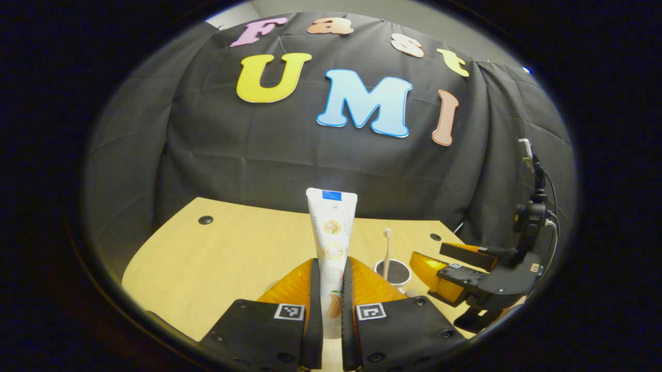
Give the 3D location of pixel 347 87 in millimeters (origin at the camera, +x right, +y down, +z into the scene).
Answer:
(74, -529, 606)

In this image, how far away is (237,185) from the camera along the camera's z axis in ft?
2.49

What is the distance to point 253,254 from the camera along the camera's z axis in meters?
0.40

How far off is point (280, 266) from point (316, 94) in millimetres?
761

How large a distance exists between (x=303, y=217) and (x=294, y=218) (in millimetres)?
40

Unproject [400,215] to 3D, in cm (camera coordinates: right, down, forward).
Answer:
(39.0, 16.1, 86.5)

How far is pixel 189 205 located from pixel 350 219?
760mm

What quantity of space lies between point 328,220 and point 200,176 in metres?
0.97

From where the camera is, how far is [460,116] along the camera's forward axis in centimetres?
62.3

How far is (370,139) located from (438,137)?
14.96 inches

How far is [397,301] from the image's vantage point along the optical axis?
62mm

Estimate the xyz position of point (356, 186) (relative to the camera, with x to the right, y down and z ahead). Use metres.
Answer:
(0.119, -0.024, 0.786)

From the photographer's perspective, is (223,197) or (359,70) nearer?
(359,70)

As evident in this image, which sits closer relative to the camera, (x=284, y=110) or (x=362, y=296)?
(x=362, y=296)

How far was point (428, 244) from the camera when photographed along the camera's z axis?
22.37 inches

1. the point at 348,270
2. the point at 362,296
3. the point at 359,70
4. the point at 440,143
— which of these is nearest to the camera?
the point at 362,296

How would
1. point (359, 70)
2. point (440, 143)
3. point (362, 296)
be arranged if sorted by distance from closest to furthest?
point (362, 296), point (359, 70), point (440, 143)

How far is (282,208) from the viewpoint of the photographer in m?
0.81

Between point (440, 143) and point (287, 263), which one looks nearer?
point (287, 263)

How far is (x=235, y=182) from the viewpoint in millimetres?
753

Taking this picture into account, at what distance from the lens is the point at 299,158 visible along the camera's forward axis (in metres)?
0.73

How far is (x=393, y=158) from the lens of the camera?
736 millimetres

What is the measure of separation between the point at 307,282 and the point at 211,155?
2.968 ft
